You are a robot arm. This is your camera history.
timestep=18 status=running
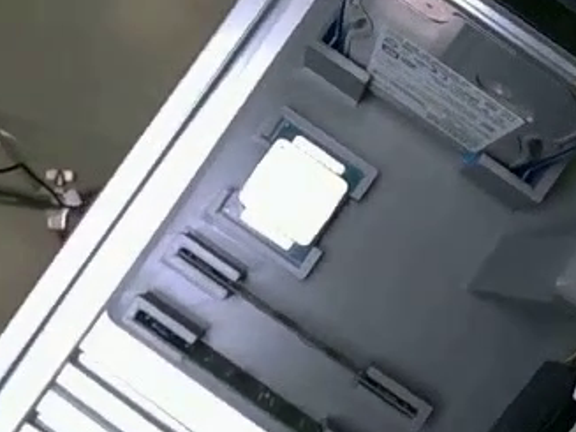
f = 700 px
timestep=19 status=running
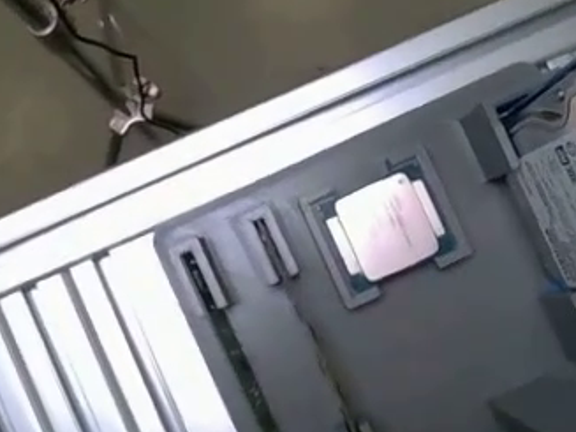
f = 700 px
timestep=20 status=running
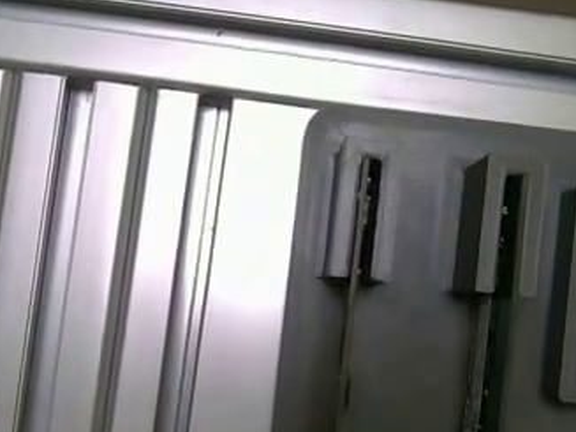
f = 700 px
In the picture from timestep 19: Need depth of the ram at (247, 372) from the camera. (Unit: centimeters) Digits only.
32.9
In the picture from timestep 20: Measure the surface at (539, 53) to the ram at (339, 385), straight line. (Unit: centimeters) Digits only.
11.3
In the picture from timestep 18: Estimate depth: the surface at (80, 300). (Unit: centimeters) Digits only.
35.5
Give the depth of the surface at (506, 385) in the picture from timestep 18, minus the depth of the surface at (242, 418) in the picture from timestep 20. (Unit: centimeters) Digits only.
14.4
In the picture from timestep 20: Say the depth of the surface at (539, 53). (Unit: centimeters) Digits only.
21.0
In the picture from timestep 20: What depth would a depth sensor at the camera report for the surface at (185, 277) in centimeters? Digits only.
20.0
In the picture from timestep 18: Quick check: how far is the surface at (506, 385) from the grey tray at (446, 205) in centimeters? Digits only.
9.3
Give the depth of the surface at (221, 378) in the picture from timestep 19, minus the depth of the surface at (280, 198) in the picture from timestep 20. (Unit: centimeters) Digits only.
13.2
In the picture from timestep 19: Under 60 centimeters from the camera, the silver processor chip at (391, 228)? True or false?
true
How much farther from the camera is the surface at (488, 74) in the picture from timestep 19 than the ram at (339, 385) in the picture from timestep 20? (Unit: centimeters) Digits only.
16.9
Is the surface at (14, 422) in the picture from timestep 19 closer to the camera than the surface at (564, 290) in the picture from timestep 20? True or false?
false
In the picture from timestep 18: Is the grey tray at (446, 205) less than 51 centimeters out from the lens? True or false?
true
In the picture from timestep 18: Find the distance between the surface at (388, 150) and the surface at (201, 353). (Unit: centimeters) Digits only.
13.4
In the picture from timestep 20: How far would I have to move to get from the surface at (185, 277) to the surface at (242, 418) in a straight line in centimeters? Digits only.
4.4
